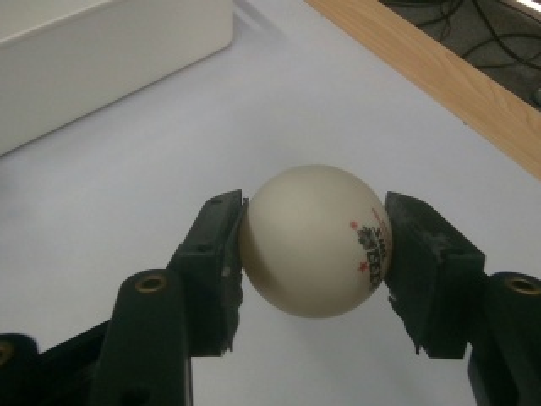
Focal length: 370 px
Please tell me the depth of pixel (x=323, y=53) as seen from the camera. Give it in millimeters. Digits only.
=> 385
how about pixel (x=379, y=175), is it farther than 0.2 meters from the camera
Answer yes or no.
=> Yes
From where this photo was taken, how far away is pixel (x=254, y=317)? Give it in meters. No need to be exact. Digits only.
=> 0.26
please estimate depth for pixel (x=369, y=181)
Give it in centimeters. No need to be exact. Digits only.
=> 31
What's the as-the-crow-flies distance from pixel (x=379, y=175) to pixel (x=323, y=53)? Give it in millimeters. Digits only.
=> 155
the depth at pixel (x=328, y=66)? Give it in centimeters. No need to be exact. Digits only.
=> 38
